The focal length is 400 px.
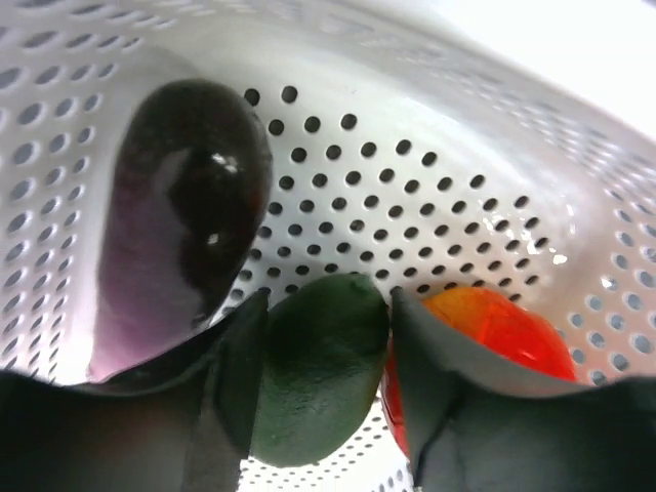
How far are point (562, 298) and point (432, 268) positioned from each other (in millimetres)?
59

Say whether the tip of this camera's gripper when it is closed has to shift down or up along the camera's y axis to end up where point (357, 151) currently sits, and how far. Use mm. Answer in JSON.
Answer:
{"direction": "up", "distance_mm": 52}

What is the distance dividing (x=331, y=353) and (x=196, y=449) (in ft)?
0.215

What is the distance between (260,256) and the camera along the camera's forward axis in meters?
0.165

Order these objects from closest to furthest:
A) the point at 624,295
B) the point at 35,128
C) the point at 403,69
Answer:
the point at 35,128 < the point at 403,69 < the point at 624,295

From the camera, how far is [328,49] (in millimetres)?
116

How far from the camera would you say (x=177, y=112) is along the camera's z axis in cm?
10.0

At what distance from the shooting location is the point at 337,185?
0.147 meters

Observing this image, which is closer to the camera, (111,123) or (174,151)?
(174,151)

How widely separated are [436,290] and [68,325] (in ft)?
0.534

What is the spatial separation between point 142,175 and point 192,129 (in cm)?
1.8

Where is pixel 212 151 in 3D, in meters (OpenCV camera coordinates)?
(-0.031, -0.024, 0.101)

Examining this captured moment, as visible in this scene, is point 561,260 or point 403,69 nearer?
point 403,69

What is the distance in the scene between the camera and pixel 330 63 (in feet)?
0.395

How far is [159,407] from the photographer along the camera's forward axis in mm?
54

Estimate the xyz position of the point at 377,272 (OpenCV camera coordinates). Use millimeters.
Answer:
(19, 11, 173)

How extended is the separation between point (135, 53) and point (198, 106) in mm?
27

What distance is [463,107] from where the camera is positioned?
0.125 meters

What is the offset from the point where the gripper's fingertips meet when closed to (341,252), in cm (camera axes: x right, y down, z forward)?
(0.5, -1.6, 1.6)

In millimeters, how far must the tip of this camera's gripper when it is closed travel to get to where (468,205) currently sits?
64

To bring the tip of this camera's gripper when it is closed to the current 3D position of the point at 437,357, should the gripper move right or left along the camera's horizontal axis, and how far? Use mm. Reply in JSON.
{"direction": "right", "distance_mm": 23}

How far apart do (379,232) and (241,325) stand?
7.6cm

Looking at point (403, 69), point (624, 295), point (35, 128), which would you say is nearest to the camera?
point (35, 128)

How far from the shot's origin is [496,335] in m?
0.140

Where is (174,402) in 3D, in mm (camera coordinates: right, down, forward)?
(-24, 23, 59)

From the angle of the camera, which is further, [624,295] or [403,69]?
[624,295]

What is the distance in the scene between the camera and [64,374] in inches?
7.60
